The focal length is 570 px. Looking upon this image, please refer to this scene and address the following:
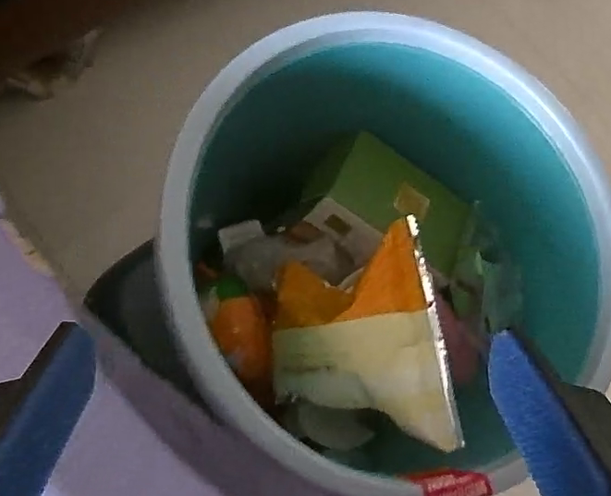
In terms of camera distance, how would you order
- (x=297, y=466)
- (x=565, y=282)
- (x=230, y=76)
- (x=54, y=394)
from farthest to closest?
(x=565, y=282) > (x=230, y=76) > (x=297, y=466) > (x=54, y=394)

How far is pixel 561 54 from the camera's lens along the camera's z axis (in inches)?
35.57

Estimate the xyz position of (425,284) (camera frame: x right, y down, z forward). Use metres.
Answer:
(0.055, 0.017, 0.256)

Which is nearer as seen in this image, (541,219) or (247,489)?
(247,489)

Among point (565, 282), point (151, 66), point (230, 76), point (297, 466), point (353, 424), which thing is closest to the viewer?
point (297, 466)

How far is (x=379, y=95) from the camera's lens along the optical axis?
31.2 cm

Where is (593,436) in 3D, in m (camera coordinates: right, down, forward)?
(0.046, 0.031, 0.079)

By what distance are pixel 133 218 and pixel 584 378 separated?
1.731 ft

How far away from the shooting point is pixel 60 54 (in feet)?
2.09

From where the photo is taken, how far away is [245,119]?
26.6 centimetres

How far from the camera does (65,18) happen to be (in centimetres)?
51.5

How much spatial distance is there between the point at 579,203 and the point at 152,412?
236 millimetres

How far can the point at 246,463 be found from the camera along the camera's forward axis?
0.657 feet

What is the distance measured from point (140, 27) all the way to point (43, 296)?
0.64 meters

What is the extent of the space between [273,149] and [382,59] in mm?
86

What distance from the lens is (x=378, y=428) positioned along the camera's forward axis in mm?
329

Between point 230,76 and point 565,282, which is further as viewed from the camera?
point 565,282

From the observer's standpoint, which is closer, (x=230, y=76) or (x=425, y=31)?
(x=230, y=76)

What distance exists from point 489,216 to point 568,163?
77 millimetres

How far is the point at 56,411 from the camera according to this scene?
0.09 m

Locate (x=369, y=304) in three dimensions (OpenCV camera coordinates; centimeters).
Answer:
(2.8, 2.5, 24.9)

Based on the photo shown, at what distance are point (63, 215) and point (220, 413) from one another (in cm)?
50.2

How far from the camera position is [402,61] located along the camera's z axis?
0.28 meters
